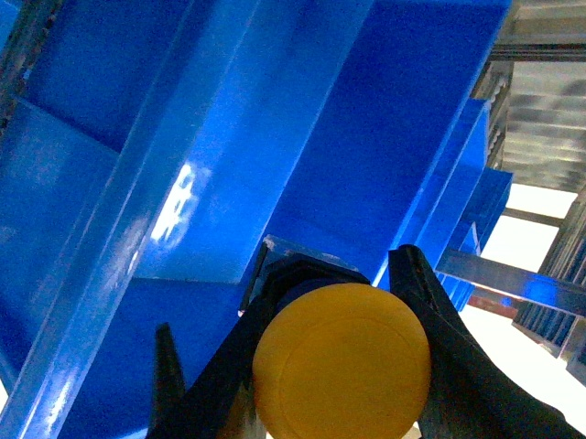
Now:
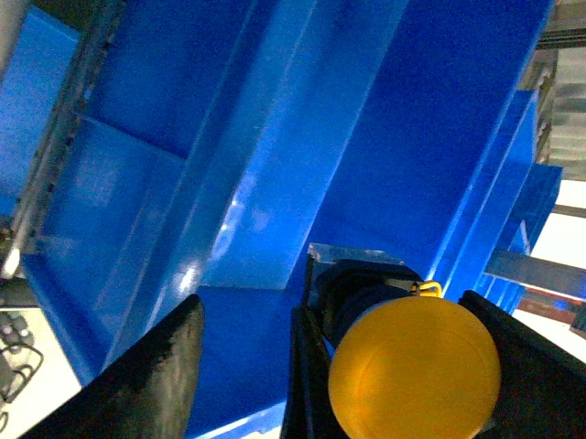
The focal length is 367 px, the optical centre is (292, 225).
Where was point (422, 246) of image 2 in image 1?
[375, 245]
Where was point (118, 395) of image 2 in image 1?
on the gripper
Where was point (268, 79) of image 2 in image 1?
[208, 72]
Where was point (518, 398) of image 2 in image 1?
on the gripper
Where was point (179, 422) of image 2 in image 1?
on the gripper
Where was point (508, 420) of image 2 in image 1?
on the gripper
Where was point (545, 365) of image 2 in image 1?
on the gripper
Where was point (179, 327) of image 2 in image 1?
on the gripper
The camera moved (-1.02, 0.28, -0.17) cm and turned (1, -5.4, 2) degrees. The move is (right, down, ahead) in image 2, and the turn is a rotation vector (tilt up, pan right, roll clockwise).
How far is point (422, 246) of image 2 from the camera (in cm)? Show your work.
Same point in image 1: (375, 245)
Lens distortion: small
With the camera's turn undone = (375, 245) rotated by (-1, 5.4, -2) degrees = (413, 248)
Disparity in x = 413 - 422 = -9 px, too small to triangulate
Depth ≈ 38.0 cm
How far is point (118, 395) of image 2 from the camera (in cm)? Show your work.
Same point in image 1: it moves with the camera, so can't triangulate
Depth ≈ 6.4 cm
